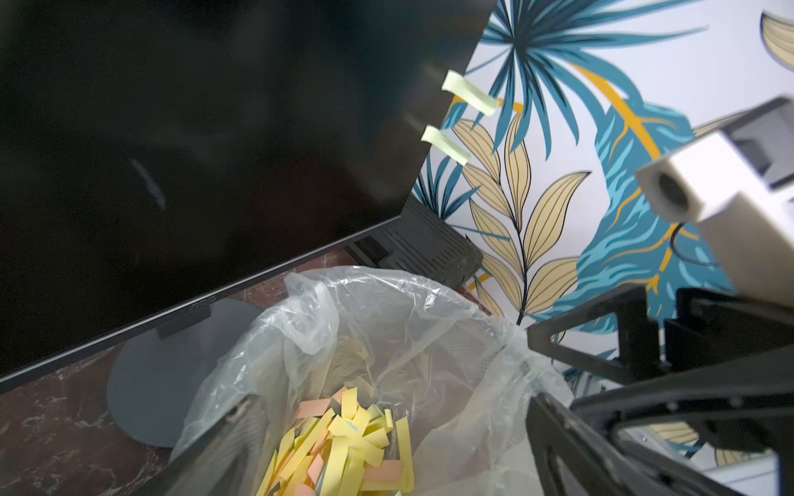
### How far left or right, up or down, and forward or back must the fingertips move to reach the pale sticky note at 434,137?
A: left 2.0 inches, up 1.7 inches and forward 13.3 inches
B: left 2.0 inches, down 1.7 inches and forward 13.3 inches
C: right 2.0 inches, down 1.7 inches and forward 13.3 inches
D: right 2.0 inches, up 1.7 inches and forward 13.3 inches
D

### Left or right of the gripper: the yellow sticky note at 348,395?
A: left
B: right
A

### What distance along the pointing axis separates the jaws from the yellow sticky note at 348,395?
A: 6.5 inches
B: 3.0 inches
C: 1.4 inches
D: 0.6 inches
A

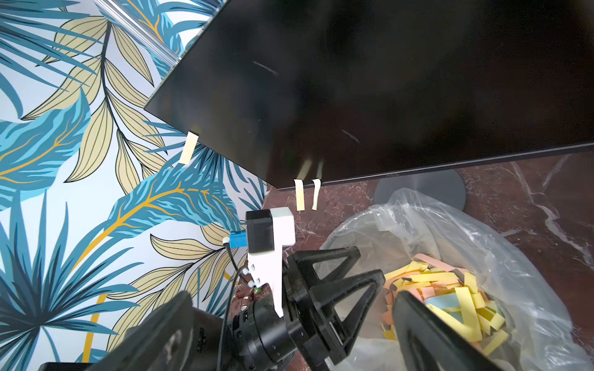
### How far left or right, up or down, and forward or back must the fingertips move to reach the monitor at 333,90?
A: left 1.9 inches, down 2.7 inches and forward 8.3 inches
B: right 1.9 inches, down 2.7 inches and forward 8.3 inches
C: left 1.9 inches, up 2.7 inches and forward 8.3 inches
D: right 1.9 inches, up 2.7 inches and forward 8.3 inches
D

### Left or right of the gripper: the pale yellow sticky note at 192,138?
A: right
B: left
B

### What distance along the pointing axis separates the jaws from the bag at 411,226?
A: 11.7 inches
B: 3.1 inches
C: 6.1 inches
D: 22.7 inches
C

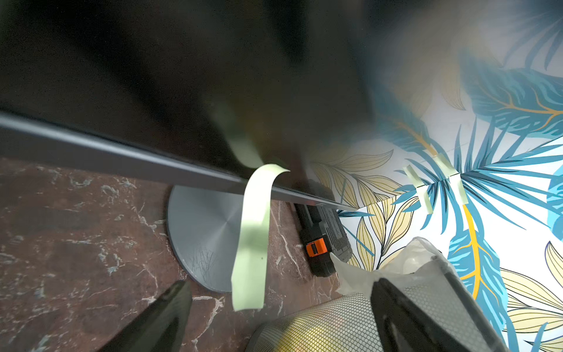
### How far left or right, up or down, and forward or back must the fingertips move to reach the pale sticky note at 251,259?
left 0.6 inches, up 0.4 inches and forward 0.3 inches

